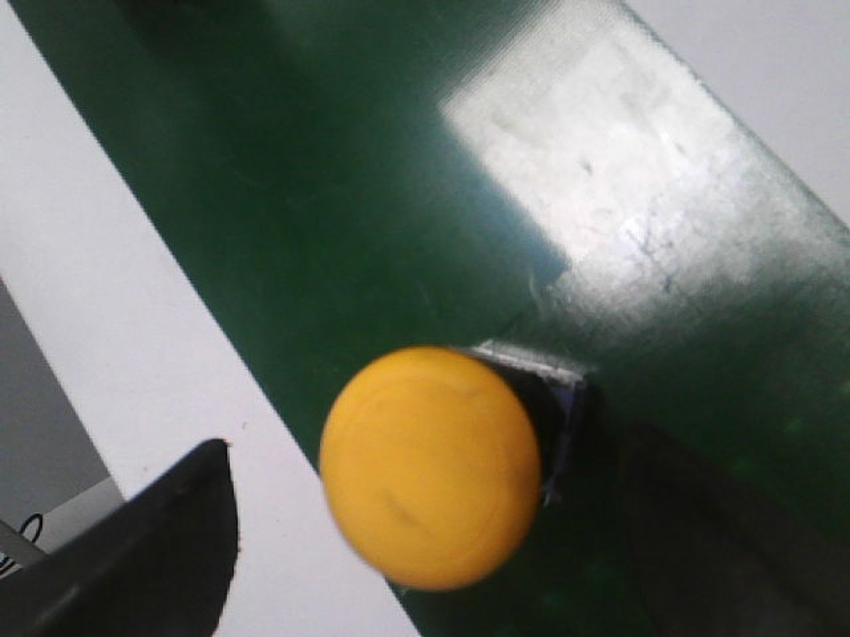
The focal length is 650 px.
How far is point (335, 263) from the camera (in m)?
0.20
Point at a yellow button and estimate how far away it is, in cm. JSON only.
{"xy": [429, 457], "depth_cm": 10.1}
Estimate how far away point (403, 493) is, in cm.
10.1
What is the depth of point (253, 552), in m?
0.28
